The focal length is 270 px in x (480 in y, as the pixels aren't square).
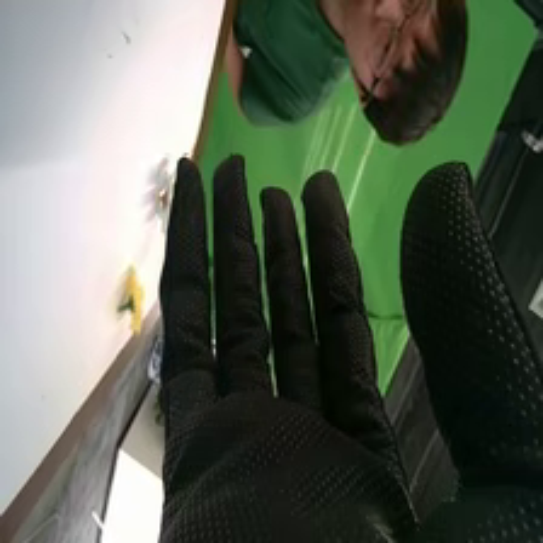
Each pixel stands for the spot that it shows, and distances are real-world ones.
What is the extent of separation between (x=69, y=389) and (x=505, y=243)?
2.248m

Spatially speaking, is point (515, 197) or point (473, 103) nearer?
point (473, 103)

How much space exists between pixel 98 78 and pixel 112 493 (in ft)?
9.639

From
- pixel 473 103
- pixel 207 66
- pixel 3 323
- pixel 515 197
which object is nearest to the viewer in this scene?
pixel 3 323

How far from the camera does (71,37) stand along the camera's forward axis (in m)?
0.153

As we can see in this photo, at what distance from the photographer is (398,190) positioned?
1186mm

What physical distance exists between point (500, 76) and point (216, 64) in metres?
1.294

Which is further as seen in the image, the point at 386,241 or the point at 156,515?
the point at 156,515

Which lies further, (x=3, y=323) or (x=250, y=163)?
(x=250, y=163)

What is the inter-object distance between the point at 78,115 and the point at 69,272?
0.071 m

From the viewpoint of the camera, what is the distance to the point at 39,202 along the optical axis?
0.162 metres

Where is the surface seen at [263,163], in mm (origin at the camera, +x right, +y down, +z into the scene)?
(-49, -265, 1218)

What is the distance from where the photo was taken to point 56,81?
15.2cm

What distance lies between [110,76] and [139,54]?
3.2 cm

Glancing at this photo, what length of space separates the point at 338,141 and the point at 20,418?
3.755 ft

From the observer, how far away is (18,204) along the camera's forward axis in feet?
0.489

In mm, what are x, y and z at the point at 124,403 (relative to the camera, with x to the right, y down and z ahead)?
(-1280, 648, 2334)

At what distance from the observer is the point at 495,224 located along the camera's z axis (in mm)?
1825

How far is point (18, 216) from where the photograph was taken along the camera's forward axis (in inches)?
5.92

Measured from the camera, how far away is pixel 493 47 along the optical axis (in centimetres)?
113.0

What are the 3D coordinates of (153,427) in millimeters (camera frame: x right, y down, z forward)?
(-1186, 880, 2689)

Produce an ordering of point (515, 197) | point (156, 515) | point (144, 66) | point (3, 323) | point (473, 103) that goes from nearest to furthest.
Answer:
point (3, 323) → point (144, 66) → point (473, 103) → point (515, 197) → point (156, 515)

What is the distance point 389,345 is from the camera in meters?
1.300
